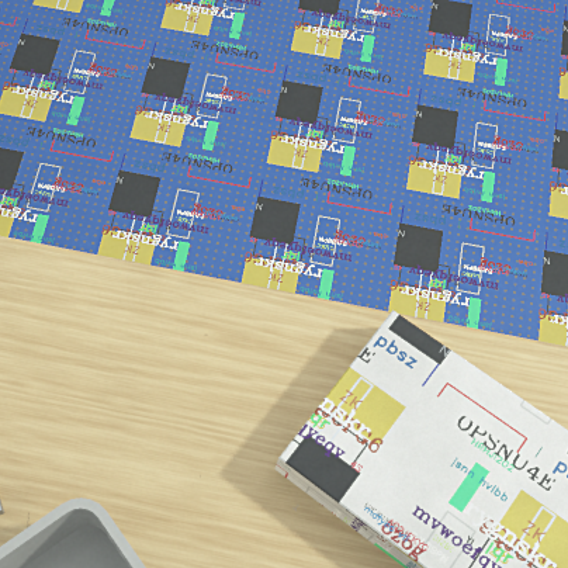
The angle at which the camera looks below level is 65°.
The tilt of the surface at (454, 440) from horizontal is 0°.
